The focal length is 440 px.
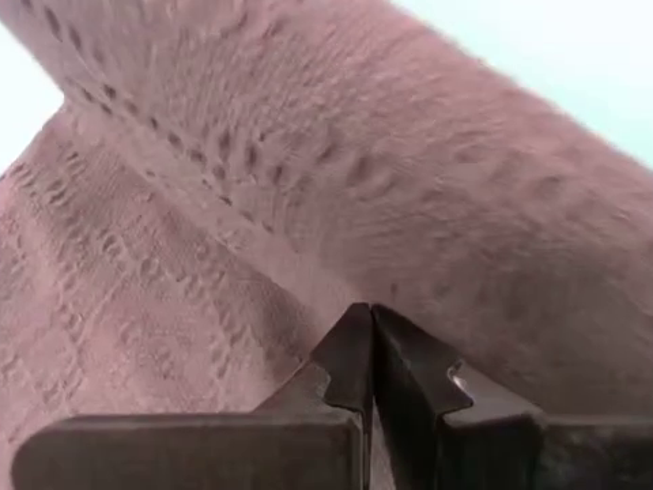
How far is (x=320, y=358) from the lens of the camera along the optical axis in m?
0.075

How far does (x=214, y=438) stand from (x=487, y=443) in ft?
0.090

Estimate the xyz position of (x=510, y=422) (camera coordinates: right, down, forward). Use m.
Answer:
(0.017, 0.016, 0.040)

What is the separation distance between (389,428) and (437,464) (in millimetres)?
28

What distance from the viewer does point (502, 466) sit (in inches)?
1.64

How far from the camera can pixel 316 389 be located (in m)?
0.064

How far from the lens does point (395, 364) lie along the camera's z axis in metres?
0.080

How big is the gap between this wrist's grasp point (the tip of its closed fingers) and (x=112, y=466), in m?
0.078

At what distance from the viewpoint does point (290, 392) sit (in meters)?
0.064

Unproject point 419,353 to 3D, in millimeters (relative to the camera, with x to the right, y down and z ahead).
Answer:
(16, 19, 77)

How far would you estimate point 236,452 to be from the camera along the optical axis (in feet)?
0.118

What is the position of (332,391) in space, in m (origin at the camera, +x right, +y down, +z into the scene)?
(0.001, 0.021, 0.064)

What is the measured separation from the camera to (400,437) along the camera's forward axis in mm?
78

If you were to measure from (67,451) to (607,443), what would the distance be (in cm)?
4.4

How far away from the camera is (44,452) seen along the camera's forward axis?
0.119 ft

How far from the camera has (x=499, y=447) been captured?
0.042 metres

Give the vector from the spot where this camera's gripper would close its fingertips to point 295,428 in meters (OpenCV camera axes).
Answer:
(-0.013, -0.005, -0.074)
